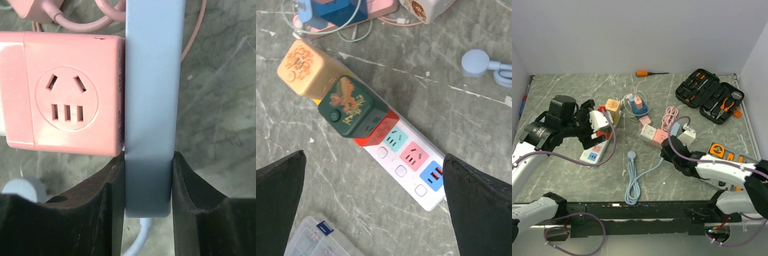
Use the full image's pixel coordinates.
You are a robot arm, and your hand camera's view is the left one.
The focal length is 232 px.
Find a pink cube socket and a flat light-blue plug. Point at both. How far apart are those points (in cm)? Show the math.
Pink cube socket: at (65, 98), depth ≈ 11.5 cm
Flat light-blue plug: at (150, 95), depth ≈ 12.0 cm
Offset across the image ≈ 4.2 cm
Depth offset = 12.0 − 11.5 = 0.5 cm
Distance = √(offset across the image² + depth offset²) = √(4.2² + 0.5²) = 4.2 cm
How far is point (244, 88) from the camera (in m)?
0.160
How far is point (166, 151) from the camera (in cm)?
12.7
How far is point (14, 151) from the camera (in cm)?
25.9
